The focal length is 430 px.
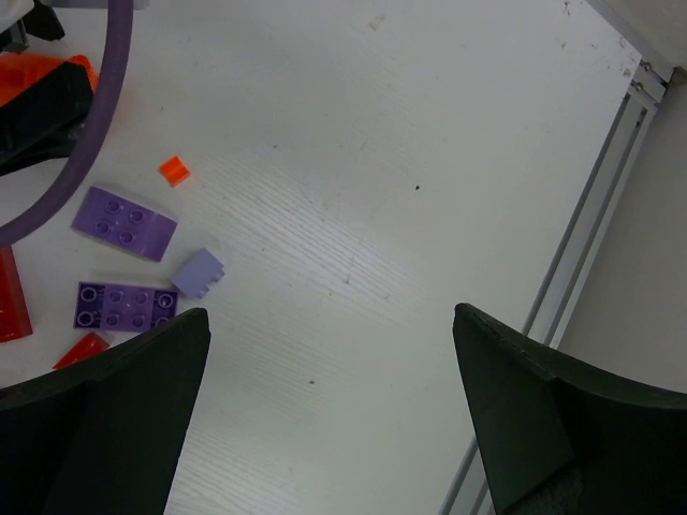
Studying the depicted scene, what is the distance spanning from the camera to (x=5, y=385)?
28.0cm

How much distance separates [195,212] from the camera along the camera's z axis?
1.048 feet

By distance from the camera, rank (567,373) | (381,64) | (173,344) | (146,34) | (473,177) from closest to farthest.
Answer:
(567,373) → (173,344) → (146,34) → (381,64) → (473,177)

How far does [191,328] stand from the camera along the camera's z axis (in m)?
0.132

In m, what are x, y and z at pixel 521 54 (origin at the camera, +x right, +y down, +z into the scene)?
(0.173, -0.204, 0.416)

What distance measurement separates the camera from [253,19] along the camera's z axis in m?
0.336

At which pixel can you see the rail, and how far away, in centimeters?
[601,215], 46.3 centimeters

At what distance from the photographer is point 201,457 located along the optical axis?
0.317 meters

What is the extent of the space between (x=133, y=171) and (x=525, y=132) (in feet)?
1.160

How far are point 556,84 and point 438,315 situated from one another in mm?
269

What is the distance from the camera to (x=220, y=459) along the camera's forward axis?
0.321 m

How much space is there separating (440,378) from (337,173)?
20.2 cm

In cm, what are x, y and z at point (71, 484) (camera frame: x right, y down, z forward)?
(-4.9, 4.0, 7.5)

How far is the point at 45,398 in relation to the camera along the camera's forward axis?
7.3 cm

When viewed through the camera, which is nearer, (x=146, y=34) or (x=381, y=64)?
(x=146, y=34)

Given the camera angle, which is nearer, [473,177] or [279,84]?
[279,84]

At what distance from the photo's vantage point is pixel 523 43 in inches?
16.41

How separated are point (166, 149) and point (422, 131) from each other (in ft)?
0.705
